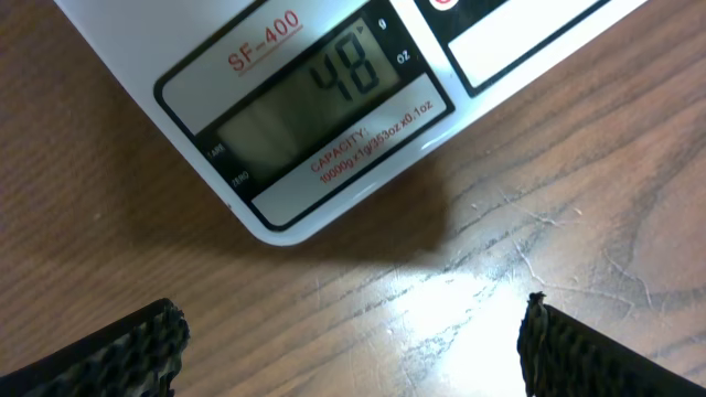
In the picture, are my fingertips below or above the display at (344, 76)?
below

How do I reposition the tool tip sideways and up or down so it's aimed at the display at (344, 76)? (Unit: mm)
left: 2mm; up: 59mm

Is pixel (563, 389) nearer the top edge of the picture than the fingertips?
no

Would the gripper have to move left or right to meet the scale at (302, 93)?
left

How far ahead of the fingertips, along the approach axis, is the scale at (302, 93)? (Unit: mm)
34mm

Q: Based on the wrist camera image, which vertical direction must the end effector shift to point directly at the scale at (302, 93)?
up

